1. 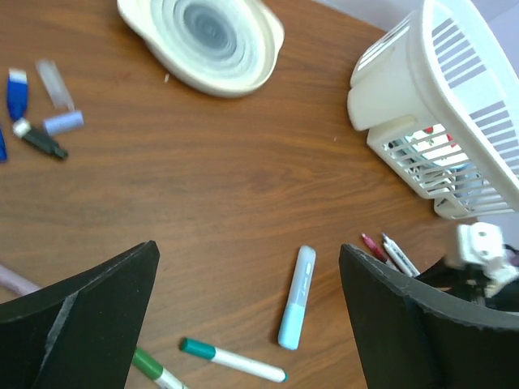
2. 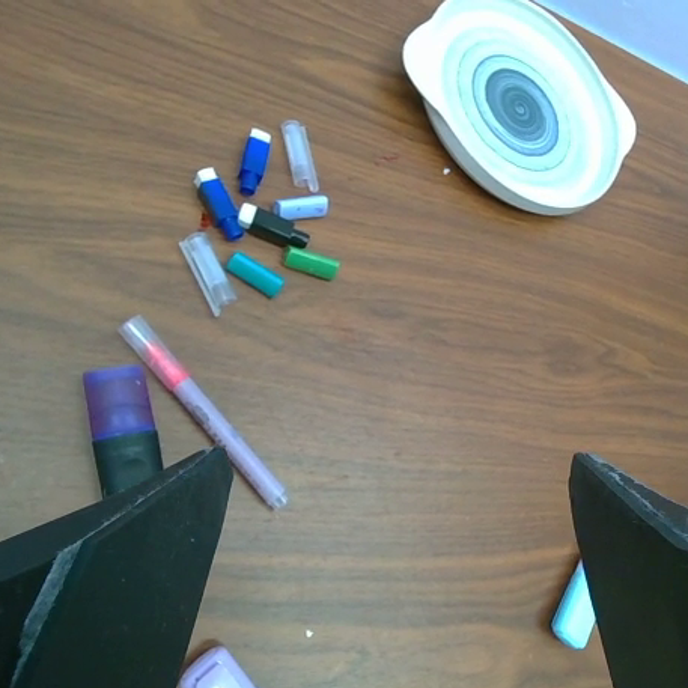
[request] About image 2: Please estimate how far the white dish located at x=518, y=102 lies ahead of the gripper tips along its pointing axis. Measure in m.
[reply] Approx. 0.379 meters.
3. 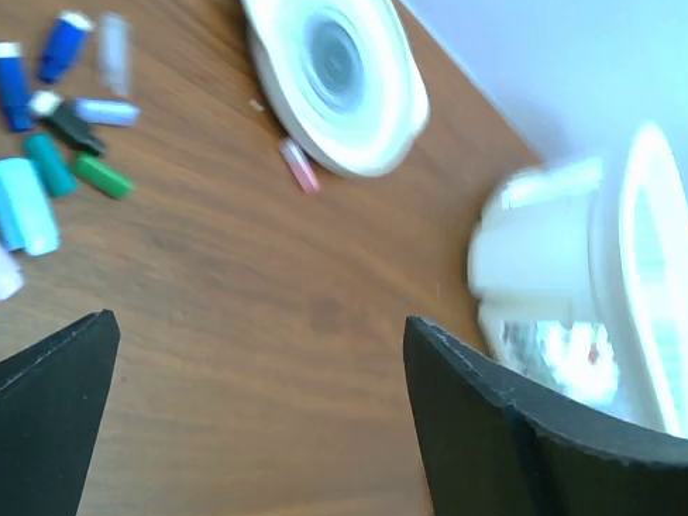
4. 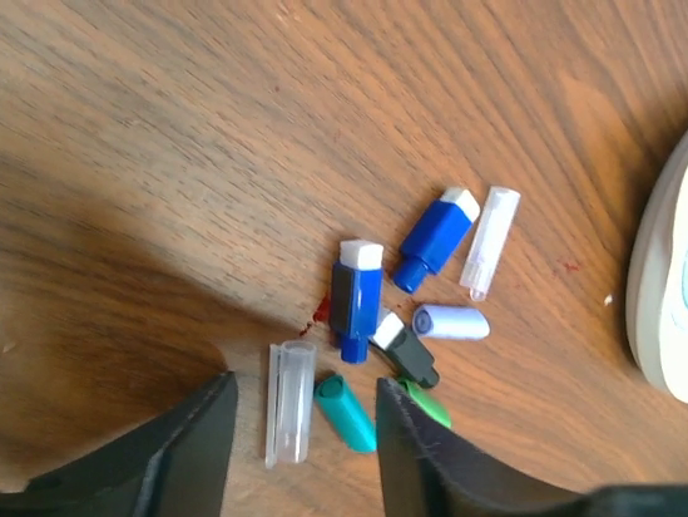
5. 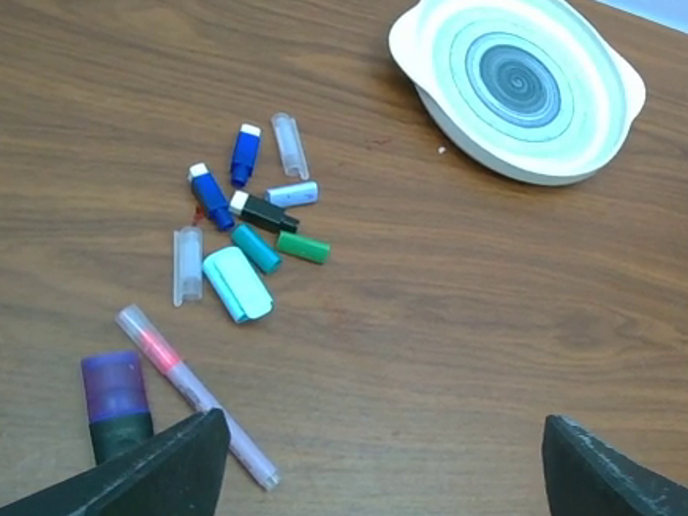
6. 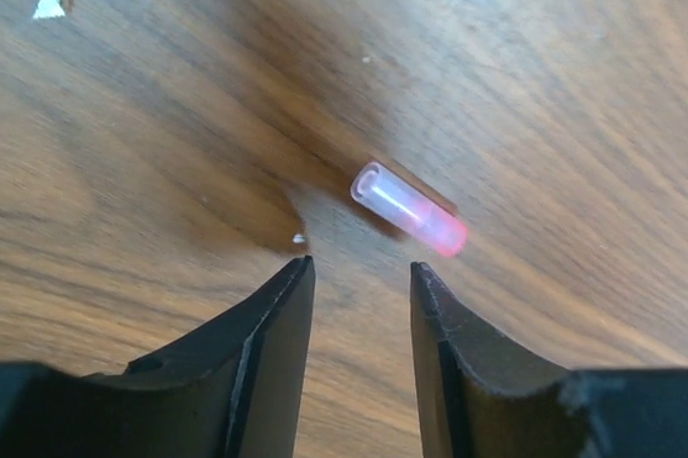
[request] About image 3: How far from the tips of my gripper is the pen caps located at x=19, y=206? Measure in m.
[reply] Approx. 0.149 meters.
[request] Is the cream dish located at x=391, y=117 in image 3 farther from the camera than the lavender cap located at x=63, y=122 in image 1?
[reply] Yep.
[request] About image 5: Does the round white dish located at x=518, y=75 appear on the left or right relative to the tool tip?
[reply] Right.
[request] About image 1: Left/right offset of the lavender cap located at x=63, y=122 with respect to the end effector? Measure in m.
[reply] Left: 0.163 meters.
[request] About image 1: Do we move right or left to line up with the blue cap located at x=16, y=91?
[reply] Left.
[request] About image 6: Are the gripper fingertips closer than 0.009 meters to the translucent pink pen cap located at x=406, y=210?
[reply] Nope.
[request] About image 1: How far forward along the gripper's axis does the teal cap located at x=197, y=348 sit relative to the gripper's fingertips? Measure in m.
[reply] Approx. 0.007 meters.
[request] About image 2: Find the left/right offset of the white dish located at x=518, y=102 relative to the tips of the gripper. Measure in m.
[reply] Right: 0.081 meters.
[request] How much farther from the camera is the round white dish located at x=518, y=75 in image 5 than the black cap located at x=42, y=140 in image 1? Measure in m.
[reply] 0.223 meters.
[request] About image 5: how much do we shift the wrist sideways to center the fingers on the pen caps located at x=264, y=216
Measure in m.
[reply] Left: 0.079 meters.
